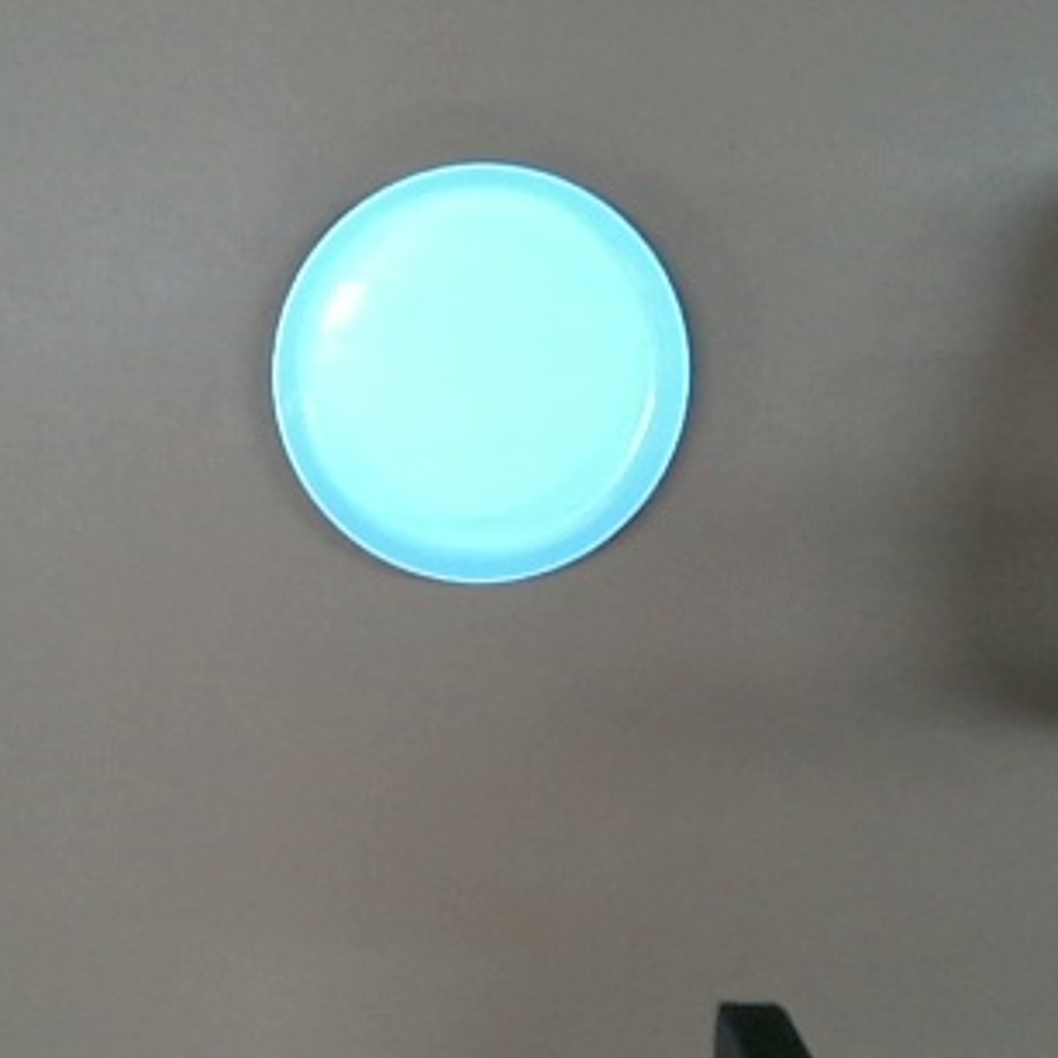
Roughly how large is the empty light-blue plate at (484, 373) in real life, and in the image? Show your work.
Physical size ≈ 18.7 cm
Opposite edges: (482, 163), (482, 584)
Apparent size = 584 - 163 = 421 px
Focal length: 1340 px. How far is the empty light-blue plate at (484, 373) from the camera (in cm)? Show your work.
Depth = focal length × physical size / apparent size = 1340 × 18.7 / 421 = 59.5 cm
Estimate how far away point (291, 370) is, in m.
0.606
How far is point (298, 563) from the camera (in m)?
0.634
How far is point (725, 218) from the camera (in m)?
0.600
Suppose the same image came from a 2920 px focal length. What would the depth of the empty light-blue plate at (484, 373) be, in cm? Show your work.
Depth = focal length × physical size / apparent size = 2920 × 18.7 / 421 = 129.7 cm
